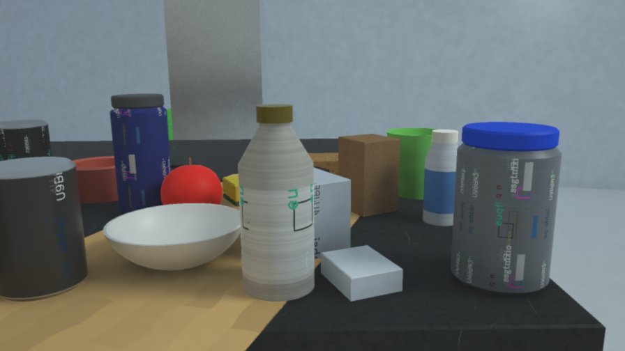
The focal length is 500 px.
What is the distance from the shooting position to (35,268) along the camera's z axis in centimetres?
40.7

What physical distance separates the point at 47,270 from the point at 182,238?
0.151 m

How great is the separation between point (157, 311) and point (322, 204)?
0.181 meters

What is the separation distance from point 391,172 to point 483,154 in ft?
0.796

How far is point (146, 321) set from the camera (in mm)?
380

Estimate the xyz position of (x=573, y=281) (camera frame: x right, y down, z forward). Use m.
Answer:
(1.036, 0.423, 1.988)

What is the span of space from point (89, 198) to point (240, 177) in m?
0.404

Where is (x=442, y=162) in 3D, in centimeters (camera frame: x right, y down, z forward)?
(15.2, -1.5, 58.6)

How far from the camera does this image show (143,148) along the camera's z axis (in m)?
0.619

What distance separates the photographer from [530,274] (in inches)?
16.11

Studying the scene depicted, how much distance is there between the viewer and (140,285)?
443 millimetres

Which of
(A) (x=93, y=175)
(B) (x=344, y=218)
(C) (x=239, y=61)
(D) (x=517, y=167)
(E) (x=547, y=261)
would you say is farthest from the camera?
(C) (x=239, y=61)

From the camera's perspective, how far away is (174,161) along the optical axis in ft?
3.355

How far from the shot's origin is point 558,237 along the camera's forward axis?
2.486 m

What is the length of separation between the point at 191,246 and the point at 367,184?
0.262 metres

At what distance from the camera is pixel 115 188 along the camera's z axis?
28.48 inches

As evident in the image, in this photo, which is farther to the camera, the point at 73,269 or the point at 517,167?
the point at 73,269

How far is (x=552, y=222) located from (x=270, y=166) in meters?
0.236

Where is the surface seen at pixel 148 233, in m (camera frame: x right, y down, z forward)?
(-0.175, 0.062, 0.531)

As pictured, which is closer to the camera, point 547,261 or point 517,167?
point 517,167

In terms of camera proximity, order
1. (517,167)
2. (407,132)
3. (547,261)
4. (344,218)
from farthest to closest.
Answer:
(407,132) → (344,218) → (547,261) → (517,167)

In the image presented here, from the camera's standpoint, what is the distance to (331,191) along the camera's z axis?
49.3cm

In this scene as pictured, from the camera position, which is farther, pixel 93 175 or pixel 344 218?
pixel 93 175
